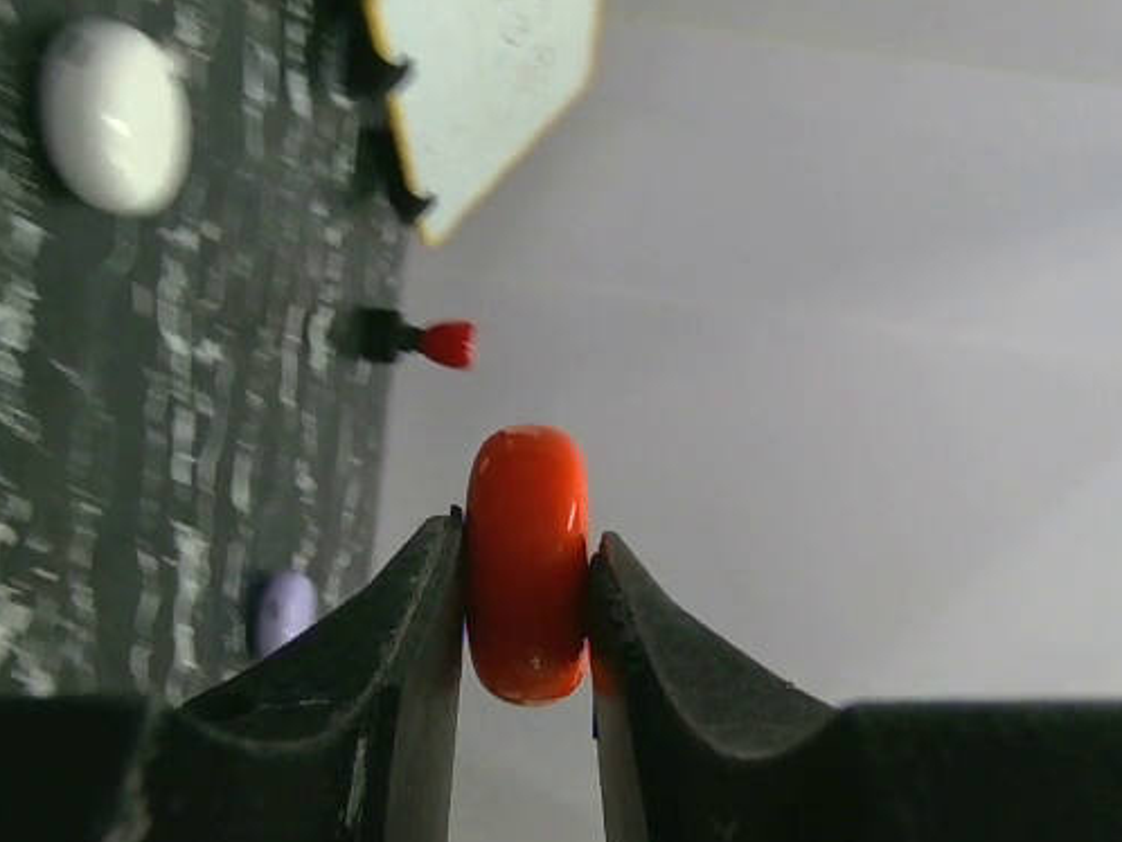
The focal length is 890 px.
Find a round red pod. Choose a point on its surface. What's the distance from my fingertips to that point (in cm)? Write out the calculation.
Where the fingertips would meet: pixel (524, 544), depth ≈ 14.9 cm
Round red pod: pixel (530, 471), depth ≈ 14.7 cm
Ahead = object depth - fingertip depth = 14.7 - 14.9 = -0.2 cm
Right of the fingertips ≈ 0.1 cm
Down from the fingertips ≈ -1.2 cm
Total distance = √(ahead² + right² + down²) = √((-0.2)² + 0.1² + (-1.2)²) = 1.2 cm
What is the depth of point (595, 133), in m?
0.790
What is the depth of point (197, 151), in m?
0.318
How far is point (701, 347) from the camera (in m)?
0.785
